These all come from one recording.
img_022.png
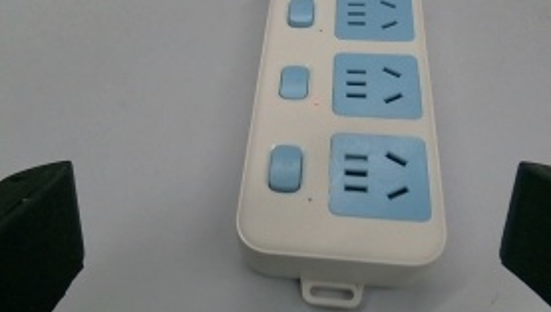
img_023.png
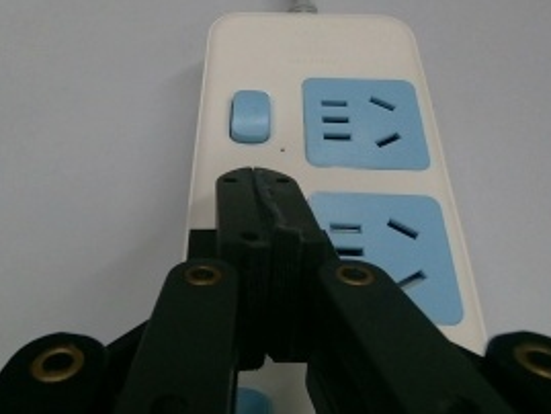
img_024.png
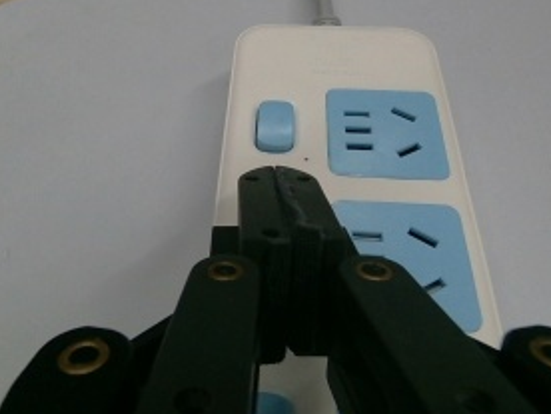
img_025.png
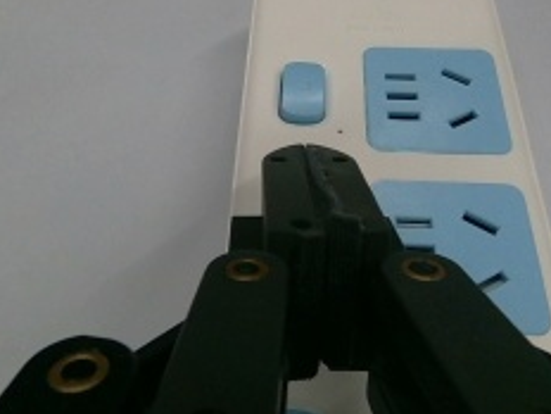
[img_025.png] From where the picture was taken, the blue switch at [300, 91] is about 12.9 centimetres away.
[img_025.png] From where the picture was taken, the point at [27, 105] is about 17.0 centimetres away.
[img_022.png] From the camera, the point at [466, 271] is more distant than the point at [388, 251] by 2.4 centimetres.
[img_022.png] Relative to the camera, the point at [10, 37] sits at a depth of 25.1 centimetres.
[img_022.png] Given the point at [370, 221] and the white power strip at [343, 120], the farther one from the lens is the white power strip at [343, 120].
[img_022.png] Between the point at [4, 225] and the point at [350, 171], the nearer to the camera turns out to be the point at [4, 225].
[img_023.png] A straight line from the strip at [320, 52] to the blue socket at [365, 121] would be 3.2 centimetres long.
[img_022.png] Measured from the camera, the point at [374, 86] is 17.7 centimetres away.
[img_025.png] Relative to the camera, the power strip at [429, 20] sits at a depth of 14.4 centimetres.
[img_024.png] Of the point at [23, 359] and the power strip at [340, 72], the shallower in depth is the point at [23, 359].
